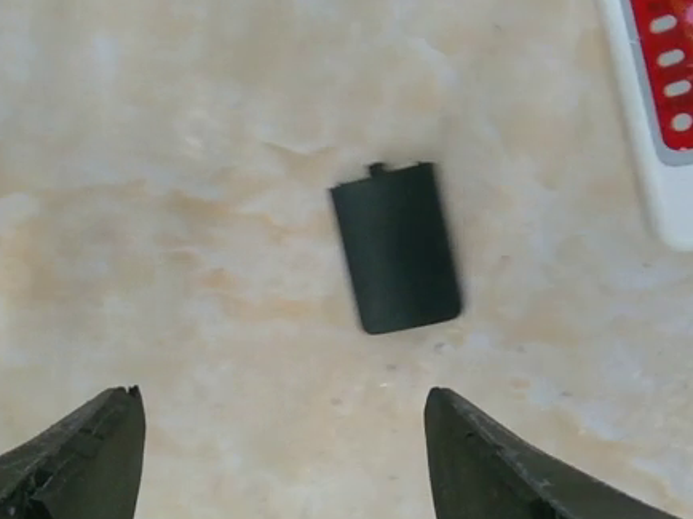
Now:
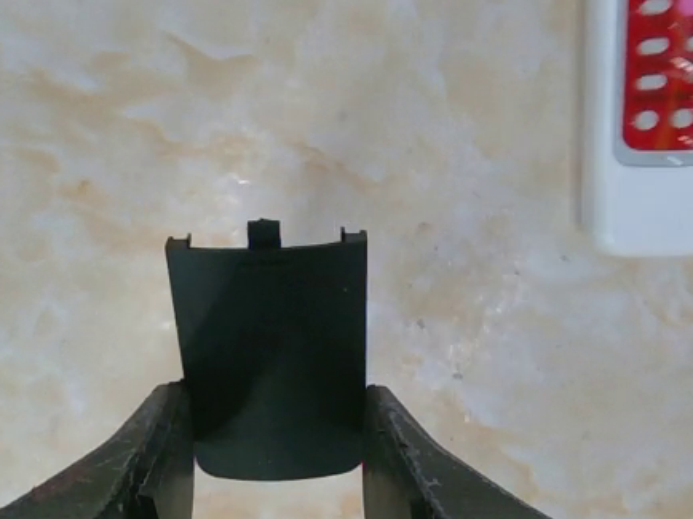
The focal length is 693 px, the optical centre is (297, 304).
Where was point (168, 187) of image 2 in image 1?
[282, 263]
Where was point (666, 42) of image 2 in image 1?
[681, 52]
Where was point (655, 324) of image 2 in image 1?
out of view
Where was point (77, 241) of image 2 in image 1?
[218, 320]
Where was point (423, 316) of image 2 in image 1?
[521, 341]
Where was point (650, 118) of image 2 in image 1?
[686, 119]
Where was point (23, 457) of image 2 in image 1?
[195, 513]
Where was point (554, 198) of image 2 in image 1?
[622, 212]
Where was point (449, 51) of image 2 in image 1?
[495, 106]
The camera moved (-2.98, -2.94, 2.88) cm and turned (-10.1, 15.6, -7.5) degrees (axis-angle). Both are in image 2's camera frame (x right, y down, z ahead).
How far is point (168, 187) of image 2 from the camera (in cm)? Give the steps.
Same point in image 1: (282, 263)
Lens distortion: small
Without the rotation = (282, 263) rotated by (10.1, -15.6, 7.5) degrees = (99, 118)
Parallax in x = 99 - 168 = -69 px
Pixels from centre = 99 - 297 = -198 px
Depth = (focal length × move right - pixels from centre × move ahead) / parallax = (693 × (-2.98) - (-198) × 2.88) / (-69) = (-2065.14 - (-570.24)) / (-69) = -1494.9 / (-69) = 21.7 cm
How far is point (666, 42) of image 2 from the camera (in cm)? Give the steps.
Same point in image 1: (681, 52)
Lens distortion: small
Without the rotation = (681, 52) rotated by (10.1, -15.6, 7.5) degrees = (515, -19)
Parallax in x = 515 - 666 = -151 px
Pixels from centre = 515 - 297 = 218 px
Depth = (focal length × move right - pixels from centre × move ahead) / parallax = (693 × (-2.98) - 218 × 2.88) / (-151) = (-2065.14 - 627.84) / (-151) = -2692.98 / (-151) = 17.8 cm
